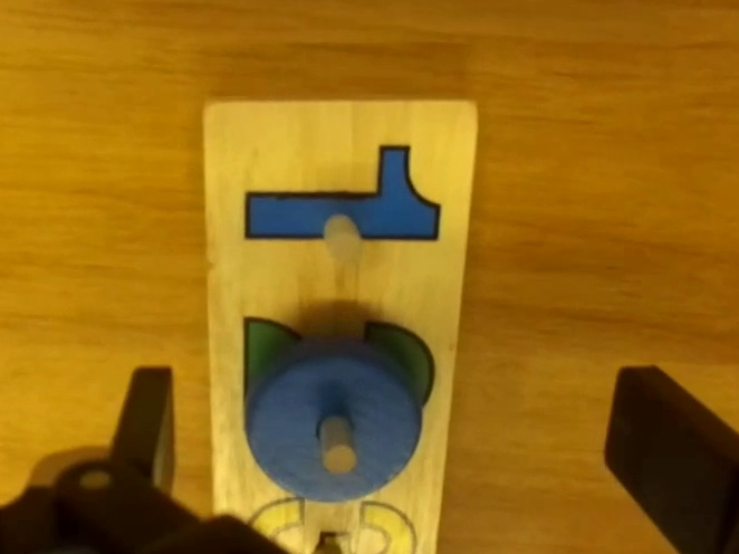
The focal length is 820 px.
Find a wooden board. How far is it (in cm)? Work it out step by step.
Pixel: (233, 286)
Edge pixels: (209, 341), (457, 341)
Size in the image = 457 - 209 = 248 px
Actual size: about 5.5 cm
Depth = focal length * actual size / size in the image = 820 * 5.5 / 248 = 18.2 cm
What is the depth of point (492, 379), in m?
0.191
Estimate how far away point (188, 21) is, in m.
0.163
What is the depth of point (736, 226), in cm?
17.6
